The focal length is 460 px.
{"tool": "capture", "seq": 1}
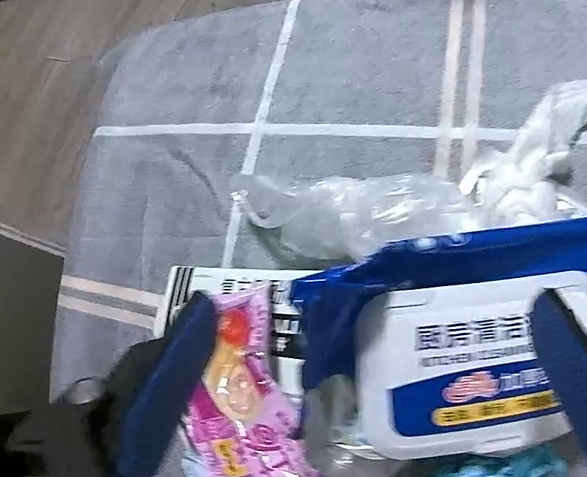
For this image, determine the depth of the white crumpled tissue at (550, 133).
20.5cm

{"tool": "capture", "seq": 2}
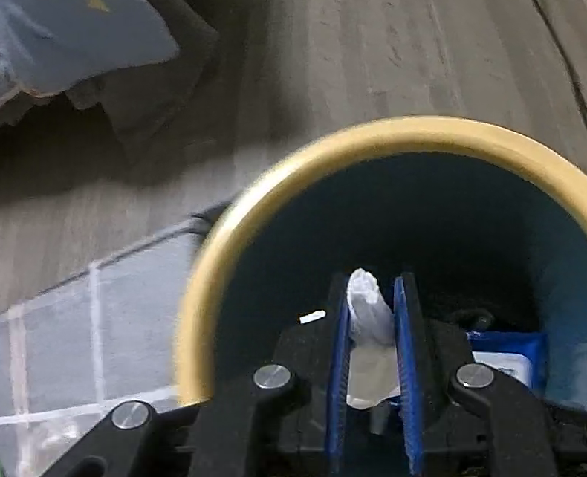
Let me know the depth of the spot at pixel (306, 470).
7.1cm

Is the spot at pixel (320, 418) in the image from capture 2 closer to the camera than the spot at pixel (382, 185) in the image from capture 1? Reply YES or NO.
YES

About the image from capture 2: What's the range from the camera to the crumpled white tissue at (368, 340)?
12.0cm

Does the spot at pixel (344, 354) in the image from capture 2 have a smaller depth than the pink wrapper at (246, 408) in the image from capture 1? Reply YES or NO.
YES

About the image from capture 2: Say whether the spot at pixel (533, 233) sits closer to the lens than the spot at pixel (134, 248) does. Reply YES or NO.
YES

